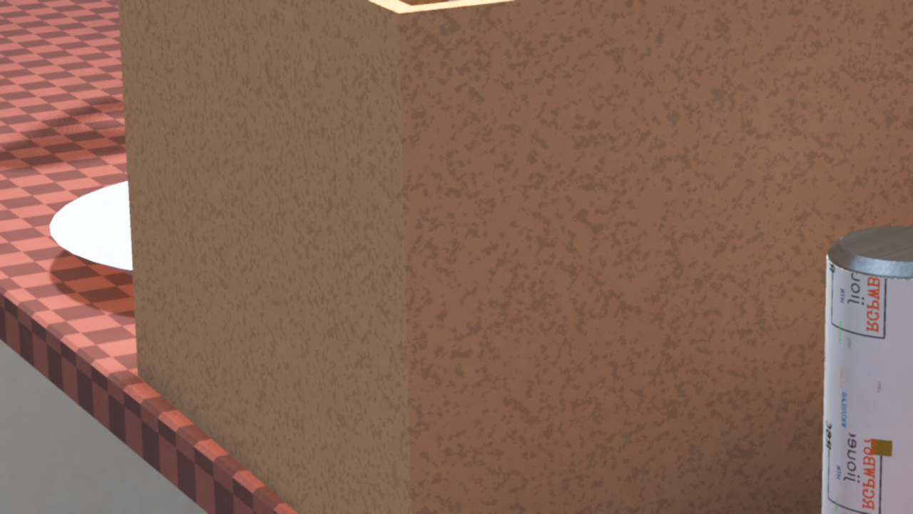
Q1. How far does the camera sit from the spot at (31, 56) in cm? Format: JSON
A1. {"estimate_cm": 193.6}

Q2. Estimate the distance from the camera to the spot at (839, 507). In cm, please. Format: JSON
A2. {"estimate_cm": 100.5}

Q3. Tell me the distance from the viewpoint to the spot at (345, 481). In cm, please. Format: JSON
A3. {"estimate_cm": 107.0}

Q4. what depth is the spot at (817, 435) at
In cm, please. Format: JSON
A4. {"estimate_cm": 108.5}

